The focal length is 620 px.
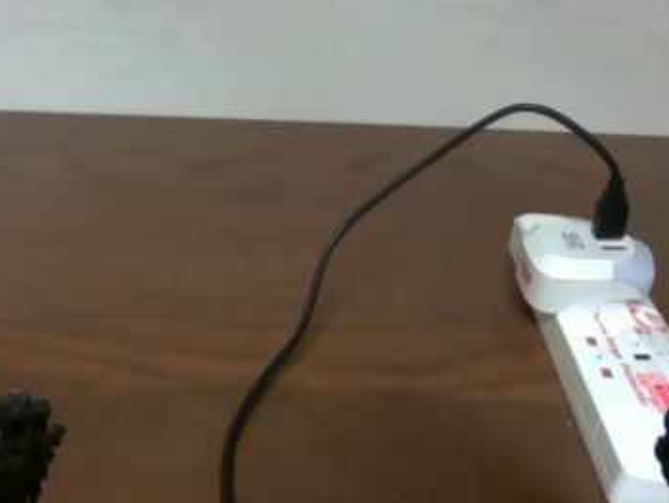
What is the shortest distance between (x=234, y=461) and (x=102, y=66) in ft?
1.46

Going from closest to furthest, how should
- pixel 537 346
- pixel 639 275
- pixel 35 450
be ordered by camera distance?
1. pixel 35 450
2. pixel 639 275
3. pixel 537 346

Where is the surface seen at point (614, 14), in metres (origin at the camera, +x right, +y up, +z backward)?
(0.256, 0.216, -0.552)

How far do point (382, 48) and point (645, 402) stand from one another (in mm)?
399

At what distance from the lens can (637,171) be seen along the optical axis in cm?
54.0

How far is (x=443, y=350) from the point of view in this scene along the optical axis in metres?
0.35

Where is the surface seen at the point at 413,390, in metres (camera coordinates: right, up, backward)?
(0.041, -0.071, -0.325)

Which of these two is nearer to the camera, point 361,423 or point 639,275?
point 361,423

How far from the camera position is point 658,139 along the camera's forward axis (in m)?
0.60

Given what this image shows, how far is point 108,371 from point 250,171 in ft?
0.77

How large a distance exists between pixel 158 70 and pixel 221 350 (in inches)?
13.85

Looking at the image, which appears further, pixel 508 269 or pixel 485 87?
pixel 485 87

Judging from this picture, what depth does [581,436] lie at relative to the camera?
0.30 m

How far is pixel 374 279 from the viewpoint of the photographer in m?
0.40

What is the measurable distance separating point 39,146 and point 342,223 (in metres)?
0.30

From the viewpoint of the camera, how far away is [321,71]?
58.9 centimetres

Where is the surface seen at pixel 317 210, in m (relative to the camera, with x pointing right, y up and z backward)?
(-0.013, 0.032, -0.474)

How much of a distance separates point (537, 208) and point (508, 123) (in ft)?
0.53

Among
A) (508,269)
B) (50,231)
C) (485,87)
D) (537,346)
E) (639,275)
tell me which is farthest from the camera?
(485,87)

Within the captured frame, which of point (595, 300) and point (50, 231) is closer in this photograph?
point (595, 300)

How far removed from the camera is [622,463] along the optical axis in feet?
0.87

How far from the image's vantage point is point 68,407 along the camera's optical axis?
12.23 inches

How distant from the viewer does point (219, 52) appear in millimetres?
580
